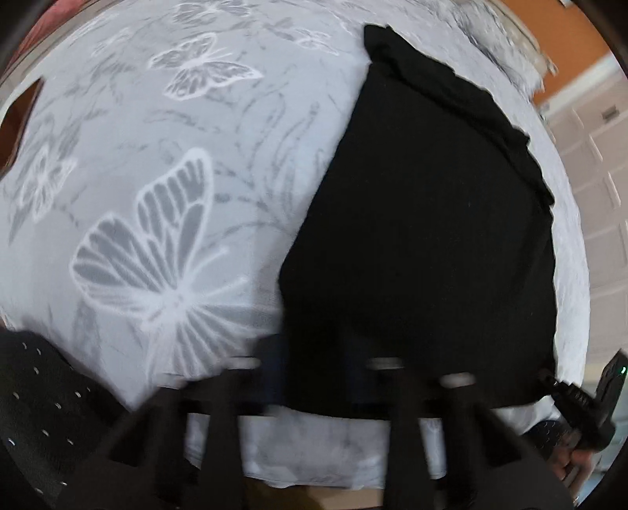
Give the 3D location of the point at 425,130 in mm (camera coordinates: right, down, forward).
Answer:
(108, -120, 191)

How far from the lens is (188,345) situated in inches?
4.05

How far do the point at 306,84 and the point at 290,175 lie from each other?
100 millimetres

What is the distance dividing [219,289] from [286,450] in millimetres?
99

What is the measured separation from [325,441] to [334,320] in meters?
0.08

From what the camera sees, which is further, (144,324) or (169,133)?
(169,133)

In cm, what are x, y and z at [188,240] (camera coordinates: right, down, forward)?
(-6.5, -0.8, 11.5)

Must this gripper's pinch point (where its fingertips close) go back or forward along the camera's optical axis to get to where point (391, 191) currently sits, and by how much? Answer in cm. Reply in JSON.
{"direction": "forward", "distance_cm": 2.4}

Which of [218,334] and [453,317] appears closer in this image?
[218,334]

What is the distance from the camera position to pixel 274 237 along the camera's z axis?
0.13 m

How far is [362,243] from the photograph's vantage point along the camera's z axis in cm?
13.8

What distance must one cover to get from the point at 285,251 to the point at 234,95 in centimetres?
12.6

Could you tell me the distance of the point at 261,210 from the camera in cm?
13.1

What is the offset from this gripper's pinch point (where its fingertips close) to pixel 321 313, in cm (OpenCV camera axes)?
(0.5, -0.4, -0.6)

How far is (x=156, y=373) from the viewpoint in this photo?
0.09 m

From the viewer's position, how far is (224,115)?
13.8 cm

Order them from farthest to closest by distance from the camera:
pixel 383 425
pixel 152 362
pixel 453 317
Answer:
pixel 453 317 > pixel 383 425 > pixel 152 362

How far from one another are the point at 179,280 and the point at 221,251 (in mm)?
27

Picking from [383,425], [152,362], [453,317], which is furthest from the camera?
[453,317]

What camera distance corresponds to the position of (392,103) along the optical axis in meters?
0.18

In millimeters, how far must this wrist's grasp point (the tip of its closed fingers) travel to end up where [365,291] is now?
33

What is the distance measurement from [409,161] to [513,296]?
174 mm

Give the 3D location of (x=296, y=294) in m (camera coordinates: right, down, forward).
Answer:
(-0.008, 0.020, 0.124)

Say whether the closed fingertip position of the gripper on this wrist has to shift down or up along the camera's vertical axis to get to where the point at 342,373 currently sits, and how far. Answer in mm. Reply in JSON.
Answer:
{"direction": "down", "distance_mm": 29}

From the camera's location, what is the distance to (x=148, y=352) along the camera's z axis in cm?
9.5

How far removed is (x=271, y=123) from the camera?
0.15 metres

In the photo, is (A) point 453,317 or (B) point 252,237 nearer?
(B) point 252,237
